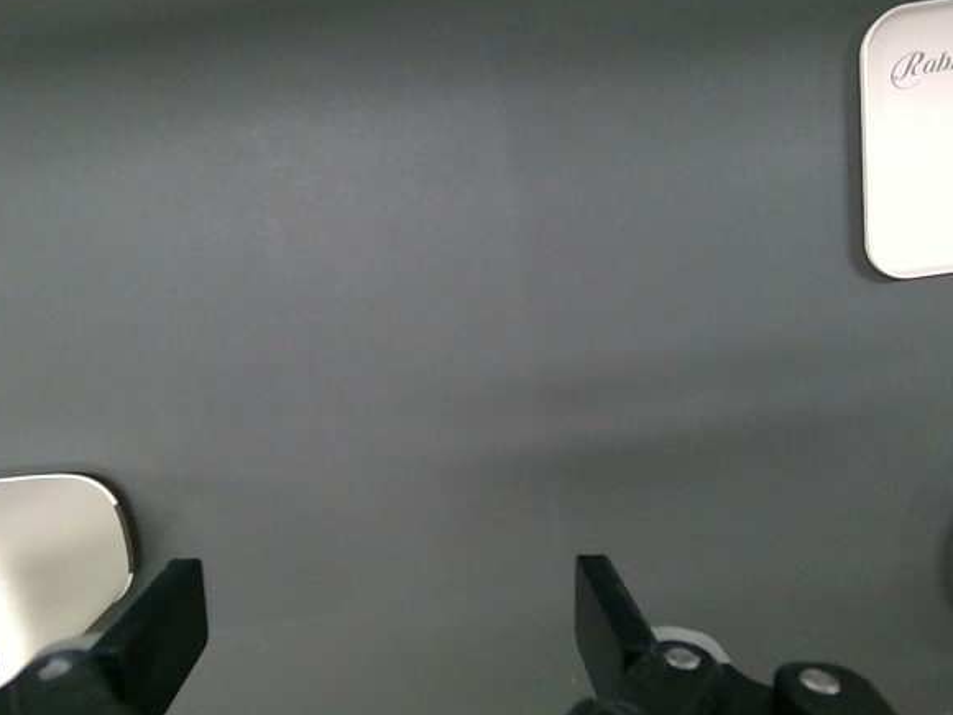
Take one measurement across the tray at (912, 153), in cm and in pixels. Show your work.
Actual span ≈ 22.3 cm
Edge pixels: (905, 5), (905, 278)
Span in pixels = 278 - 5 = 273 px
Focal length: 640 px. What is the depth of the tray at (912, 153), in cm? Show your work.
Distance = focal length * actual span / span in pixels = 640 * 22.3 / 273 = 52.3 cm
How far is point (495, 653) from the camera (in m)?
0.62
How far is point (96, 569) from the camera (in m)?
0.54
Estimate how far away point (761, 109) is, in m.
0.53
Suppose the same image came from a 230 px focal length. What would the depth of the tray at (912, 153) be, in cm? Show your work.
Distance = focal length * actual span / span in pixels = 230 * 22.3 / 273 = 18.8 cm
